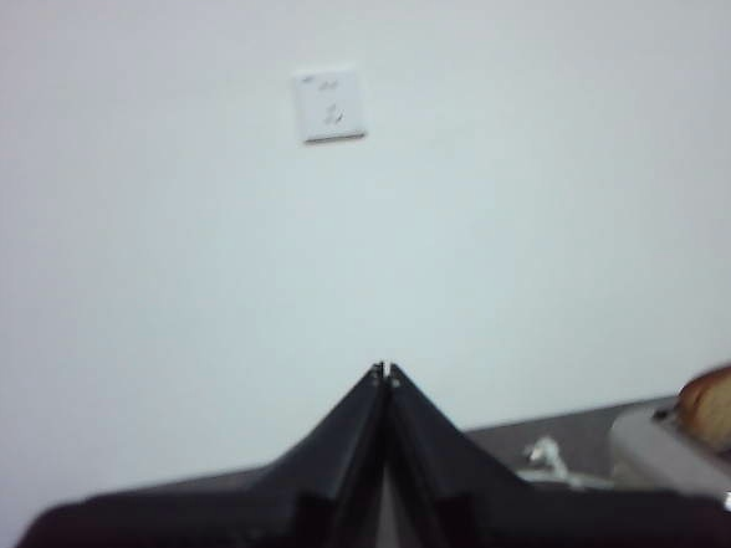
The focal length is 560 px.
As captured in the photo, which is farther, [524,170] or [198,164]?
[524,170]

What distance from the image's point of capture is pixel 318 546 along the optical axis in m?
0.065

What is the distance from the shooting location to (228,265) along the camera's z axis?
0.794m

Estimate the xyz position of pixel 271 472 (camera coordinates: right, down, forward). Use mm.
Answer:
(-14, 29, 84)

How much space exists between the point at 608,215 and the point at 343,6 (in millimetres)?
490

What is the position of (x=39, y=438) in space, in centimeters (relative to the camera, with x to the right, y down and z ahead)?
(-44.9, 22.7, 80.0)

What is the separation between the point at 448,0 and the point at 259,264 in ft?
1.471

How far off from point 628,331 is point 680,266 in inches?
5.11

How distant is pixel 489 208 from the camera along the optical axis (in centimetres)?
82.6

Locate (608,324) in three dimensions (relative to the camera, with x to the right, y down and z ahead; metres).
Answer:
(0.384, 0.081, 0.882)

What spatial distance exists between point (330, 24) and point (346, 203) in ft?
0.787

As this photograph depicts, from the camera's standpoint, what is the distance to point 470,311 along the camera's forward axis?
33.51 inches

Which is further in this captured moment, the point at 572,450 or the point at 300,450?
the point at 572,450

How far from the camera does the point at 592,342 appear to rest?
885 mm

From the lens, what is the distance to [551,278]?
0.856m

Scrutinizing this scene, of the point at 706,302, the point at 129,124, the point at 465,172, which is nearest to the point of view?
the point at 129,124

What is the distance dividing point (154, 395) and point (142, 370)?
0.040 metres

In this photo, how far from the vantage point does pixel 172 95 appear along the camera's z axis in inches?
29.62

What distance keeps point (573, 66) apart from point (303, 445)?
33.14 inches

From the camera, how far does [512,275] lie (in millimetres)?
849

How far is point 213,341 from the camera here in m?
0.808

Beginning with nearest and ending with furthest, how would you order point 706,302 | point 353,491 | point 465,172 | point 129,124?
point 353,491, point 129,124, point 465,172, point 706,302

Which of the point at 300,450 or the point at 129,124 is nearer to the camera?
the point at 300,450
